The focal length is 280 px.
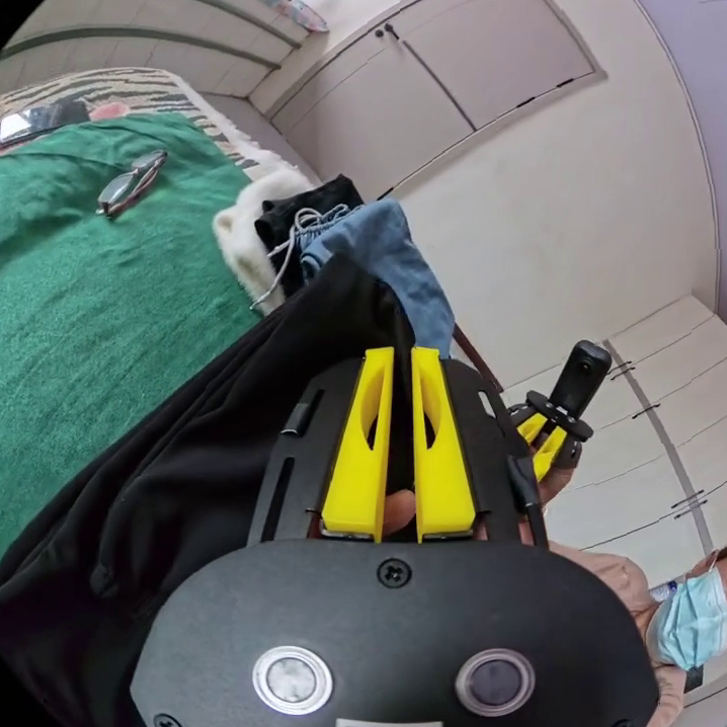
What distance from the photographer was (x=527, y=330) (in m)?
2.566

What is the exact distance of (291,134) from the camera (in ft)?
5.779

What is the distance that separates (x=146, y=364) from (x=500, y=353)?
308.4 centimetres

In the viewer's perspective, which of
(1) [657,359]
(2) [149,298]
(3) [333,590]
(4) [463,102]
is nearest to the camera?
(3) [333,590]

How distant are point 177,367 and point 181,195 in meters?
0.284

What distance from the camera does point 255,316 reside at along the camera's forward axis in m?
0.405

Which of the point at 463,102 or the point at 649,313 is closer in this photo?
the point at 463,102

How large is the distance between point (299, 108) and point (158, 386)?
2.371 m

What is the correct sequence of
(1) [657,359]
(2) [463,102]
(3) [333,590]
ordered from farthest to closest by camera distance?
(1) [657,359], (2) [463,102], (3) [333,590]

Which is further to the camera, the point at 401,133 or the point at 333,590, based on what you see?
the point at 401,133

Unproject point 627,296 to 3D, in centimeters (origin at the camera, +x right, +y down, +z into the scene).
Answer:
(260.6, -67.0, 200.4)

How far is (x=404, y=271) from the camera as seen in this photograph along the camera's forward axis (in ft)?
1.783

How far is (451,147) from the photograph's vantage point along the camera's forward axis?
65.05 inches

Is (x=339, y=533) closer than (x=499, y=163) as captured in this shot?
Yes

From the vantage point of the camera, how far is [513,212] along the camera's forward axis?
1.854m

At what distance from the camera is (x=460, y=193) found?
73.58 inches

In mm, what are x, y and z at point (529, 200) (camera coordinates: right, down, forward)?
(1259, -1280, 1758)

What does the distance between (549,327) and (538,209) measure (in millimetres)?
1228

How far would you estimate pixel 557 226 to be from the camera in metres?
1.818

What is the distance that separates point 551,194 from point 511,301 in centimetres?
103.4

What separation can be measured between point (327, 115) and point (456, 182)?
3.638 feet

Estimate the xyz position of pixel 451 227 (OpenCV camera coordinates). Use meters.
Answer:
(0.682, -1.099, 2.062)

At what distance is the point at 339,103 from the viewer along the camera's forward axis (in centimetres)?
156.5
